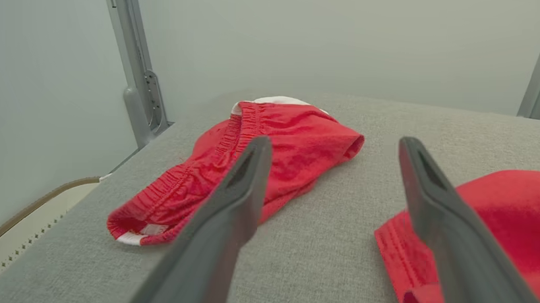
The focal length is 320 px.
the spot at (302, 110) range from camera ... 328 mm
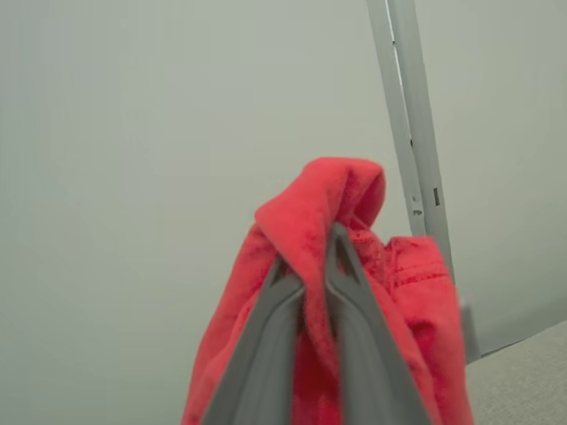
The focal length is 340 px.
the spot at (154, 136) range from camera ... 512 mm
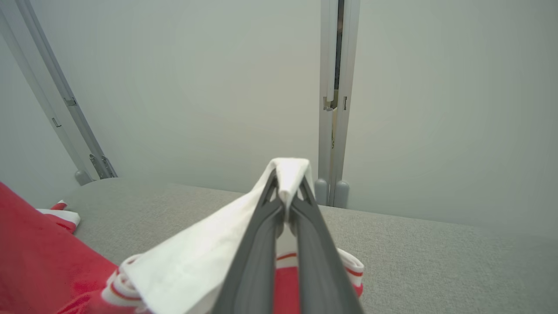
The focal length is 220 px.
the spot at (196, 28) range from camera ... 571 mm
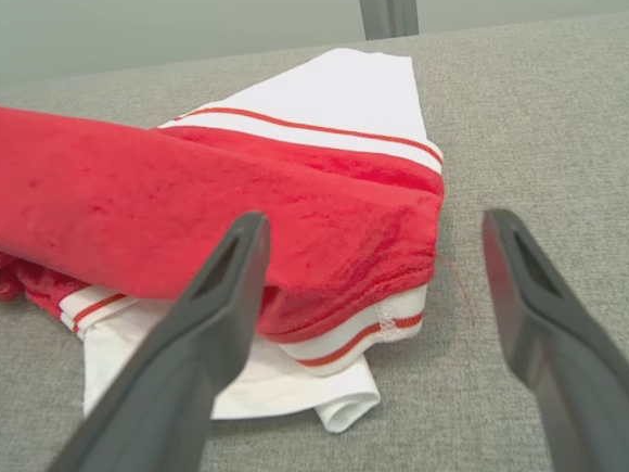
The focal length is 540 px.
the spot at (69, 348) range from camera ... 233 mm
